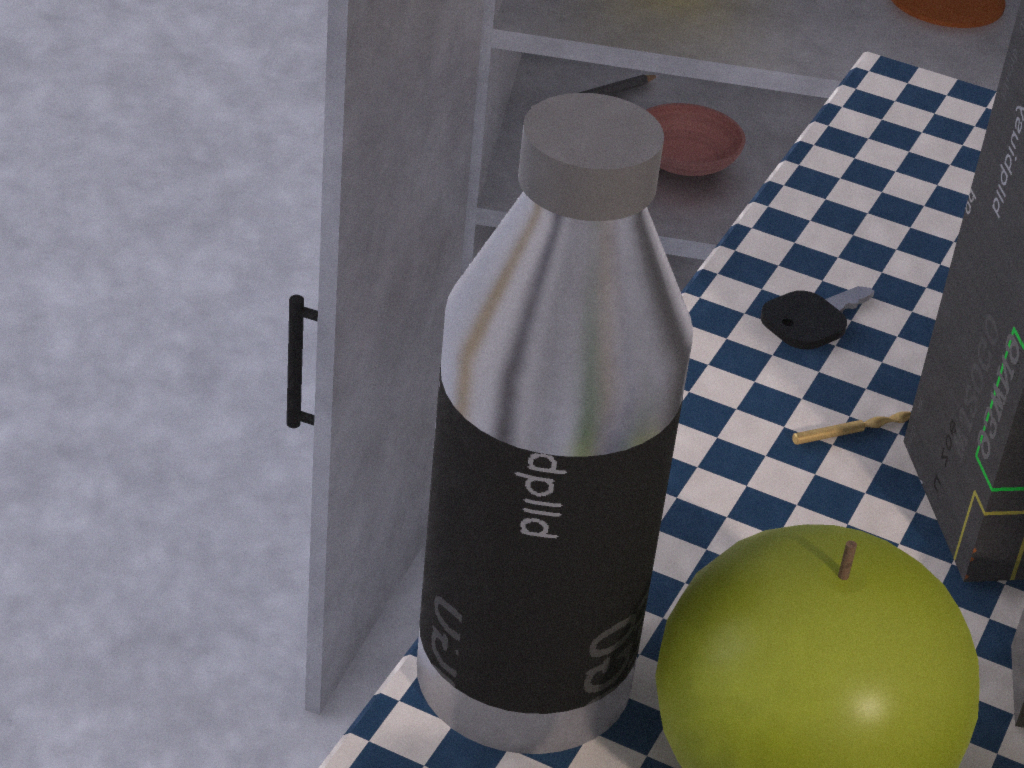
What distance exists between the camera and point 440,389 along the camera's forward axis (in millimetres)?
483

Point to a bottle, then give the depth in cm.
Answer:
(554,439), 46.2 cm

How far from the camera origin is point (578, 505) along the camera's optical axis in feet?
1.555

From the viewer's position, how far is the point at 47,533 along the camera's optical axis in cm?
192.7

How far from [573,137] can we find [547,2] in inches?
50.43

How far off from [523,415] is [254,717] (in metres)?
1.363

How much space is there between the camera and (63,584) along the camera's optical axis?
1.878 metres

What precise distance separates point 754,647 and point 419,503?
1.428m

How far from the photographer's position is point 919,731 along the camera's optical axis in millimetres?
473

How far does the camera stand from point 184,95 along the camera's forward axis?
253.0 centimetres

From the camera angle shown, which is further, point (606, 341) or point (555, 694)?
point (555, 694)

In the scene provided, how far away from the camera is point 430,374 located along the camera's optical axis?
1.805 metres

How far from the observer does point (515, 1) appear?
66.64 inches

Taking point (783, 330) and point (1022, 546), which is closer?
point (1022, 546)

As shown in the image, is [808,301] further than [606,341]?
Yes

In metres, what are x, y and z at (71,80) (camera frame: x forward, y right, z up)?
(2.535, -0.532, 0.367)

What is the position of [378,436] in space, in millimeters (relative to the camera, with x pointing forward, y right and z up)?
(1707, -109, -43)

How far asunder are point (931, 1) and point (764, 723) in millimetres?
1365
